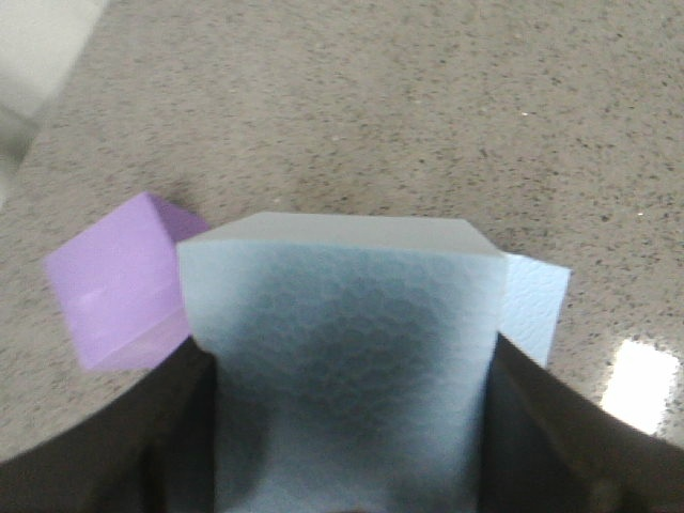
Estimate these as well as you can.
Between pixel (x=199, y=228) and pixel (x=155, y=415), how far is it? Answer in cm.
21 centimeters
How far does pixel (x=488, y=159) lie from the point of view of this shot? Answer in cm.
27 centimeters
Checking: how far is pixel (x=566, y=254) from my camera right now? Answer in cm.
25 centimeters
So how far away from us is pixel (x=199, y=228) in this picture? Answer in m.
0.28 meters
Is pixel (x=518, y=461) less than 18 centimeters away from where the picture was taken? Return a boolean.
True
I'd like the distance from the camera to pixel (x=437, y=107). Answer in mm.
286 millimeters
